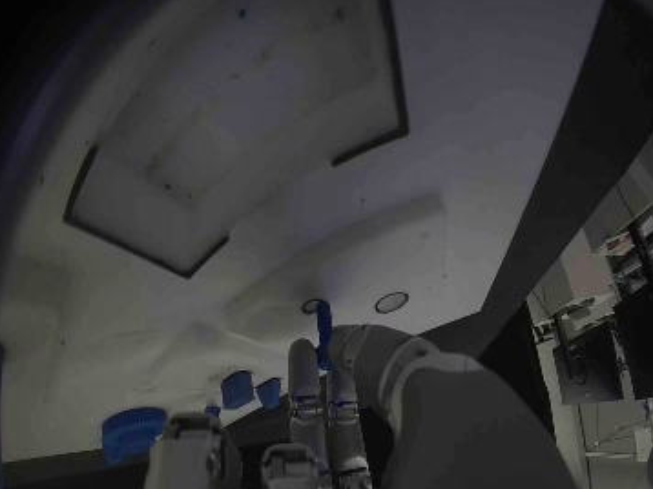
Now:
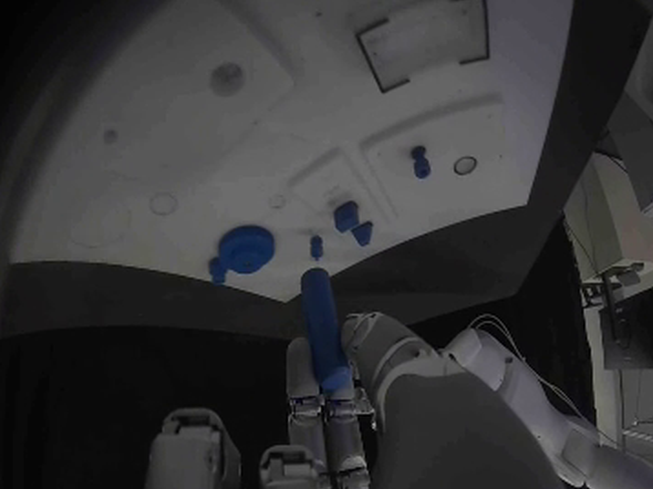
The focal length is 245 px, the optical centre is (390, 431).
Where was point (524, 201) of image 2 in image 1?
[477, 309]
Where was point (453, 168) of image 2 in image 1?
[374, 309]
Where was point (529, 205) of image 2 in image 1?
[483, 310]
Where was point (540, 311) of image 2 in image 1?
[495, 364]
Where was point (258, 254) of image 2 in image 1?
[148, 436]
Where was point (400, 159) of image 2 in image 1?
[288, 318]
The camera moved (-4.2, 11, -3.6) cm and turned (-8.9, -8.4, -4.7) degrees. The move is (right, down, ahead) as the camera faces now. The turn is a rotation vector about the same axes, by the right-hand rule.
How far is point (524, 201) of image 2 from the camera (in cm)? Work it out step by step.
In image 1: (477, 309)
Lens distortion: too large to triangulate
Depth ≈ 23.1 cm
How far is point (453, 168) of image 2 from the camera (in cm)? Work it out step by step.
In image 1: (374, 309)
Lens distortion: too large to triangulate
Depth ≈ 17.4 cm
